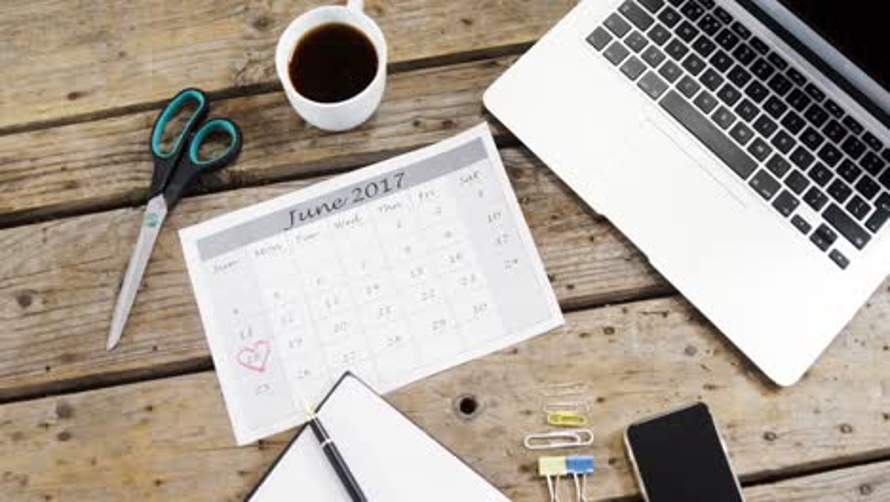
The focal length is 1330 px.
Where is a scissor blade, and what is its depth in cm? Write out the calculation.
Pixel: (137, 267)
Endpoints: (109, 348), (160, 196)
Size in the image = sqrt((160 - 109)^2 + (348 - 196)^2) = 160 px
Actual size ≈ 12.8 cm
Depth = focal length * actual size / size in the image = 1330 * 12.8 / 160 = 106.4 cm
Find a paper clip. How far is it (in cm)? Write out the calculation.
Pixel: (560, 440)
Endpoints: (523, 442), (592, 438)
Size in the image = sqrt((592 - 523)^2 + (442 - 438)^2) = 69 px
Actual size ≈ 5.3 cm
Depth = focal length * actual size / size in the image = 1330 * 5.3 / 69 = 102.2 cm
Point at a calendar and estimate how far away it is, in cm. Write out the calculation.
Pixel: (367, 280)
Endpoints: (208, 337), (527, 227)
Size in the image = sqrt((527 - 208)^2 + (337 - 227)^2) = 337 px
Actual size ≈ 26.8 cm
Depth = focal length * actual size / size in the image = 1330 * 26.8 / 337 = 105.8 cm
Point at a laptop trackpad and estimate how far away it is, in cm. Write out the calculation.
Pixel: (668, 194)
Endpoints: (619, 154), (715, 244)
Size in the image = sqrt((715 - 619)^2 + (244 - 154)^2) = 132 px
Actual size ≈ 10.3 cm
Depth = focal length * actual size / size in the image = 1330 * 10.3 / 132 = 103.8 cm
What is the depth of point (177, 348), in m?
1.054
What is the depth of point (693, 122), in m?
1.053
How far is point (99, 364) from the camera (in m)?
1.055
